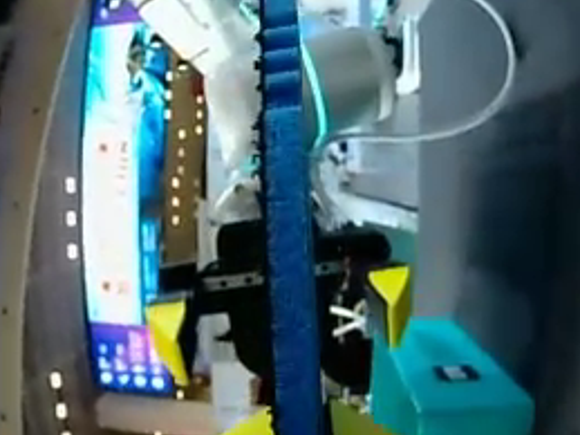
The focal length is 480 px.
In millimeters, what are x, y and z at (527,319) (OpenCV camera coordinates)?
(278, 121, 500)

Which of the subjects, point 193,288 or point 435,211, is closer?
point 193,288

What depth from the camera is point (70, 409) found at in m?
5.985

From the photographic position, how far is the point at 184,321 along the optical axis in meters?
0.211

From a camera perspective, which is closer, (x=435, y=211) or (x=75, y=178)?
(x=435, y=211)

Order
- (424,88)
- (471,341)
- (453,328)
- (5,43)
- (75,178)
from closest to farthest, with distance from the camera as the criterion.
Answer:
(471,341) → (453,328) → (424,88) → (5,43) → (75,178)

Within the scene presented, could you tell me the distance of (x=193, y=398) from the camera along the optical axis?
6.588m

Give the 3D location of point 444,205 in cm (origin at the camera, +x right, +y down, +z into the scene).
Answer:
(29.1, -2.3, 86.2)

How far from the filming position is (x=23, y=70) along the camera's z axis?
4799 millimetres

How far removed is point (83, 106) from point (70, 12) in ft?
5.497

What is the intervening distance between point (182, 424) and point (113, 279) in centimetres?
237.9

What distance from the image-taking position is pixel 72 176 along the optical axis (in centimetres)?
621.9

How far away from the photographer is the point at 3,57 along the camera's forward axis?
4750 millimetres

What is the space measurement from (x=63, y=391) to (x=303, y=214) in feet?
23.235

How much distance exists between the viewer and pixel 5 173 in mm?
4793

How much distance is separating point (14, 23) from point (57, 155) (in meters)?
1.883

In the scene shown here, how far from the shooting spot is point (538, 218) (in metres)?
0.484

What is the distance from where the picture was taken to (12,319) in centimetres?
473.0

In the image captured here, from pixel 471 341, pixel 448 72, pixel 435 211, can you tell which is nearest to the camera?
pixel 471 341

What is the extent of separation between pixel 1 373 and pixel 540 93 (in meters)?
5.971

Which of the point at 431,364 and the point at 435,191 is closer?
the point at 431,364

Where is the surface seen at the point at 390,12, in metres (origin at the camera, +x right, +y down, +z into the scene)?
(0.994, -2.068, 4.387)

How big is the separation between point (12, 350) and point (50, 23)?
385.6 cm
